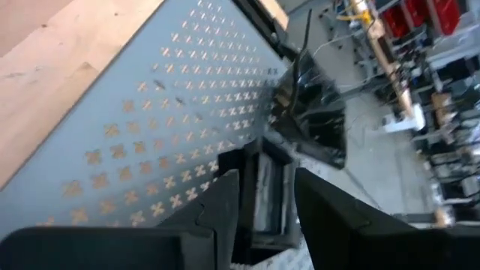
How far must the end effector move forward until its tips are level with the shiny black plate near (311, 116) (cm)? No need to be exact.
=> approx. 14 cm
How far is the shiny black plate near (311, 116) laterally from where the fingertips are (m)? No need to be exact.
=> right: 0.06 m
